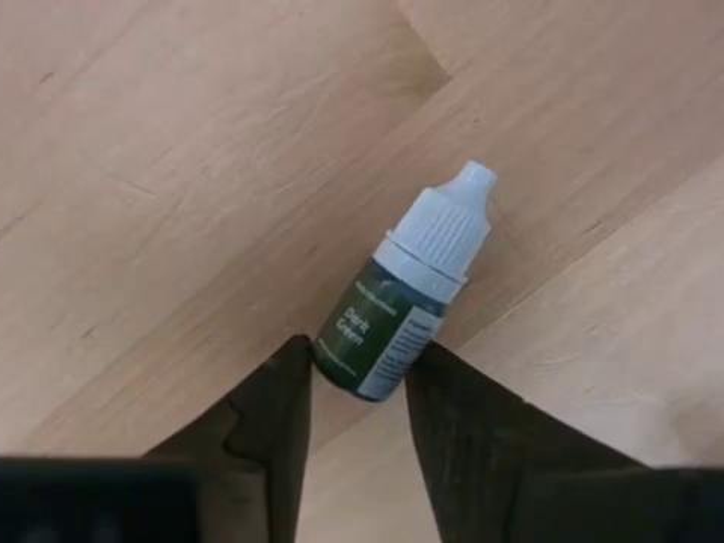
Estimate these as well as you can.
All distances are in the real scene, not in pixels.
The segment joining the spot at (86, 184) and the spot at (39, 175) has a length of 1.0 cm.
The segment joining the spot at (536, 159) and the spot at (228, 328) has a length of 7.6 cm.
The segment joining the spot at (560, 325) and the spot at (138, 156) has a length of 10.0 cm.
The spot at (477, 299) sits 11.2 cm from the camera.
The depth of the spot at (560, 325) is 11.5 cm.
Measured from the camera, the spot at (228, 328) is 10.8 cm away.
